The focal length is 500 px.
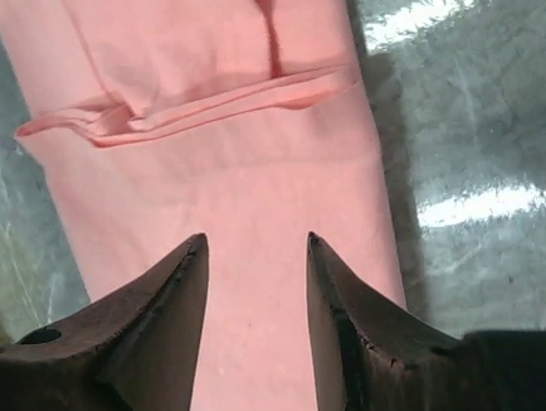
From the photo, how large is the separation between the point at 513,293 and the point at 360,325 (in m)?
0.123

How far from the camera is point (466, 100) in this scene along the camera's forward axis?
0.162m

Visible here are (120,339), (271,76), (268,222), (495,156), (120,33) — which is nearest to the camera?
(120,339)

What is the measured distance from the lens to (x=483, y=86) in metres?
0.157

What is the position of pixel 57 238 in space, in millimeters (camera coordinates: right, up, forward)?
(-171, -26, 392)

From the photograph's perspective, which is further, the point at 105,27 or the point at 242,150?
the point at 105,27

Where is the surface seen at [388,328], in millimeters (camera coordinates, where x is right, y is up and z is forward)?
(18, -20, 80)

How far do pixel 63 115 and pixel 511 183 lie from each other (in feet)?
0.769

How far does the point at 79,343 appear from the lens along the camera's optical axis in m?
0.071

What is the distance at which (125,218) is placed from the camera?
287 mm

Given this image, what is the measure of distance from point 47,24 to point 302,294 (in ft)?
0.678

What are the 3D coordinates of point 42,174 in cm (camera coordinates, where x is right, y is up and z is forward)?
(-17.2, 2.3, 36.6)

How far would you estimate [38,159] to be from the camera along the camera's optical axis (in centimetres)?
30.6

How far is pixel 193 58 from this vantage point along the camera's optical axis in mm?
219

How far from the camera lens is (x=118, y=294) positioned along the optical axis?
98mm

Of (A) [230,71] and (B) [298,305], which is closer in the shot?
(A) [230,71]

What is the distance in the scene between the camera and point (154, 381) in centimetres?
8.8

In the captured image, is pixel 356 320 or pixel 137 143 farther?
pixel 137 143

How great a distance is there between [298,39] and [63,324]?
0.140m

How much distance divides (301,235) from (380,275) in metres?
0.039

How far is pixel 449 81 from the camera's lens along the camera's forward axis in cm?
16.3

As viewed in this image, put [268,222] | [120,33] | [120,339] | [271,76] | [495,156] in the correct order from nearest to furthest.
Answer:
[120,339] → [495,156] → [271,76] → [268,222] → [120,33]

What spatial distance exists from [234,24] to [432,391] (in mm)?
182
